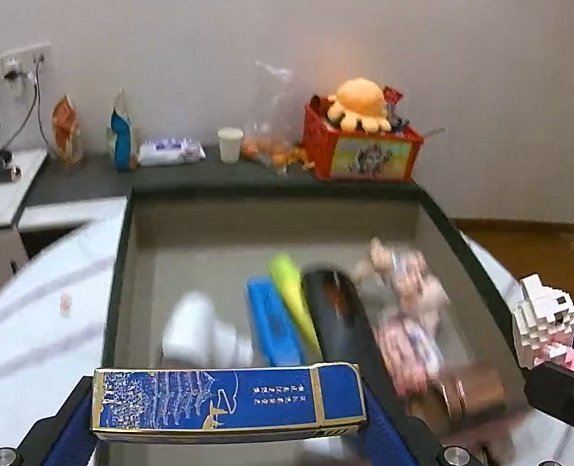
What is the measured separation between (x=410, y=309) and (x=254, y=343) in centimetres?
11.8

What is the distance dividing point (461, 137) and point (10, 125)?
1628mm

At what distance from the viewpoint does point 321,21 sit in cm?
100.0

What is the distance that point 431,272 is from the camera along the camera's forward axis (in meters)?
0.342

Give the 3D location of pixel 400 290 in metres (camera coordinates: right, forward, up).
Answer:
(0.085, 0.268, -0.040)

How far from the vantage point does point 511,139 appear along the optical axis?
1449 millimetres

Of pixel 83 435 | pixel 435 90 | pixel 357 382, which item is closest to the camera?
pixel 83 435

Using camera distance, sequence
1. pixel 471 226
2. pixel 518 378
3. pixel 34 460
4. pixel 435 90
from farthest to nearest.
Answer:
pixel 471 226 → pixel 435 90 → pixel 518 378 → pixel 34 460

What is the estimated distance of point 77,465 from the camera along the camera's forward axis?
2.79 inches

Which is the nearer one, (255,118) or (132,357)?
(132,357)

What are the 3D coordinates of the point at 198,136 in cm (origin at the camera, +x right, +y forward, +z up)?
(-26.9, 113.7, 30.9)

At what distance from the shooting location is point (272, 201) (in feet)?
1.077

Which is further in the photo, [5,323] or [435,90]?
[435,90]

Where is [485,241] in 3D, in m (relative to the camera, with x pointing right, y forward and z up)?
(1.014, 1.714, -0.011)

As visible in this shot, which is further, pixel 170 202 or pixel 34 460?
pixel 170 202

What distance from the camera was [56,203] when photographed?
84.3cm

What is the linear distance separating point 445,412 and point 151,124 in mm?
1103

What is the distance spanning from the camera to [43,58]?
2.734 feet

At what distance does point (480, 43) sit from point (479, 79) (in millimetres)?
148

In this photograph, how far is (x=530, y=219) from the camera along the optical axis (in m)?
1.847

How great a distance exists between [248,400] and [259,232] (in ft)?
0.815

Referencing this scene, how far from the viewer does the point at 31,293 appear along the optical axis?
25.5 cm

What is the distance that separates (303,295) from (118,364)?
0.137 metres
